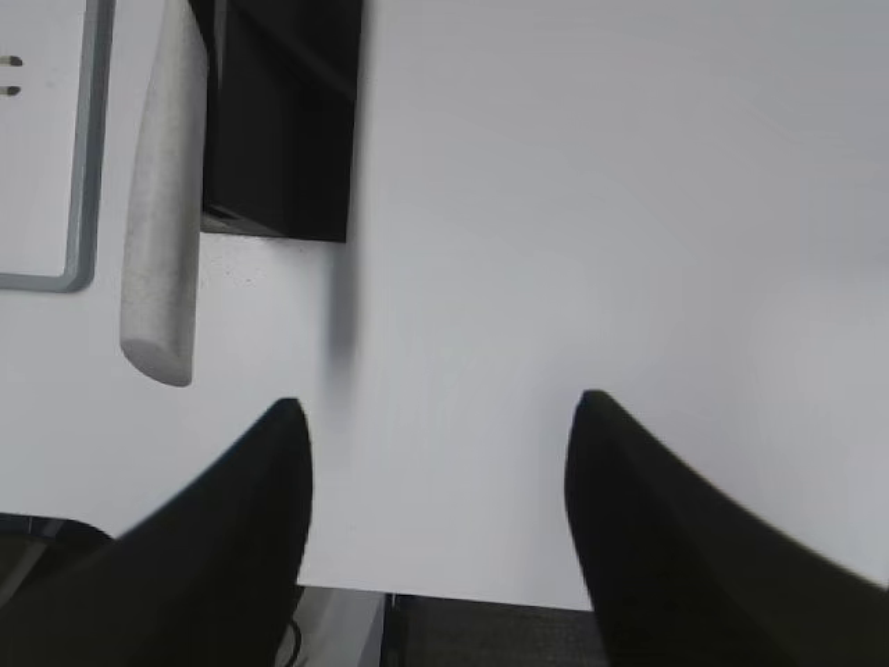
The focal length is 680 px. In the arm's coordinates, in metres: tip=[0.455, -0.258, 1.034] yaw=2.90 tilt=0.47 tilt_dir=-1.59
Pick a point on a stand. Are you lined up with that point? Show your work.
Stand: pixel (285, 127)
Going straight down, the gripper lands at: (483, 371)
Gap right in the image ~ -0.094 m
Gap up in the image ~ 0.121 m
Image right, in the arm's axes = (cos(yaw), sin(yaw)) = (cos(2.90), sin(2.90)) = (-0.971, 0.239)
Image up, in the arm's axes = (-sin(yaw), cos(yaw)) = (-0.239, -0.971)
Move = gap right * image right + gap up * image up = -0.094 * (-0.971, 0.239) + 0.121 * (-0.239, -0.971) = (0.062, -0.140) m
New position = tip + move = (0.455, -0.258) + (0.062, -0.140) = (0.517, -0.398) m
Distance to move = sqrt(0.062**2 + (-0.140)**2) = 0.153 m
Lined up (within 0.02 m)? 0.153 >= 0.02, so no
